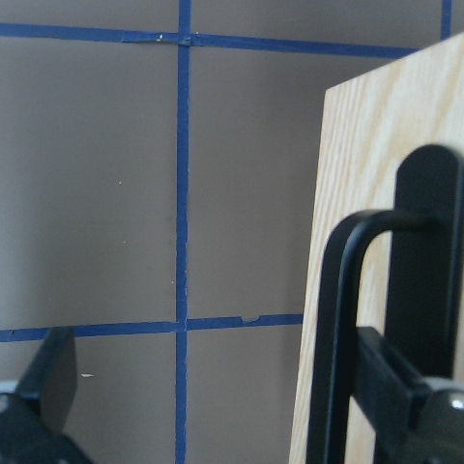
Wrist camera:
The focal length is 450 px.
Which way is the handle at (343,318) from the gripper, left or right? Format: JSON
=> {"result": "right"}
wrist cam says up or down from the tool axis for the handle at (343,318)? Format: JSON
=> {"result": "up"}
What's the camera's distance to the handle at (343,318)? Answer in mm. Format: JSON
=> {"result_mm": 135}
